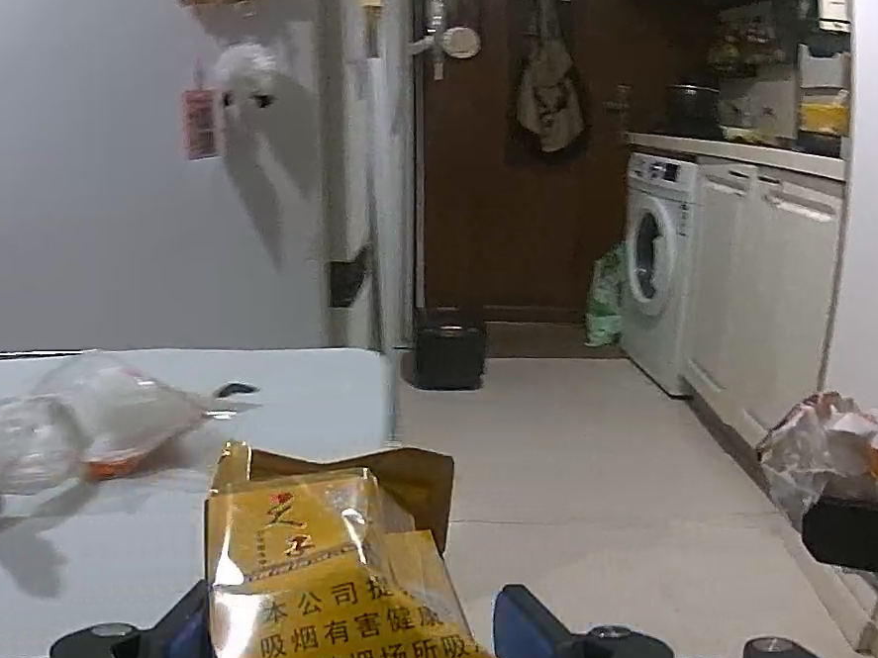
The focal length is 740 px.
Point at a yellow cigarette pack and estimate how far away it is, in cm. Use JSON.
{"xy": [354, 623], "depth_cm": 11.9}
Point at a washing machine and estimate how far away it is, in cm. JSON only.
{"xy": [661, 269], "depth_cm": 241.8}
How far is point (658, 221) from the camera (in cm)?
239.7
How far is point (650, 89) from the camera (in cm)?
279.2
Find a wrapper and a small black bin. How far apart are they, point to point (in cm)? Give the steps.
Wrapper: at (859, 450), depth ≈ 16.9 cm
Small black bin: at (448, 353), depth ≈ 256.0 cm
Difference across the image ≈ 31.1 cm
Depth difference = 256.0 - 16.9 = 239.1 cm
Straight-line distance = sqrt(difference across the image^2 + depth difference^2) = sqrt(31.1^2 + 239.1^2) = 241.1 cm
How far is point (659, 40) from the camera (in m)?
2.705
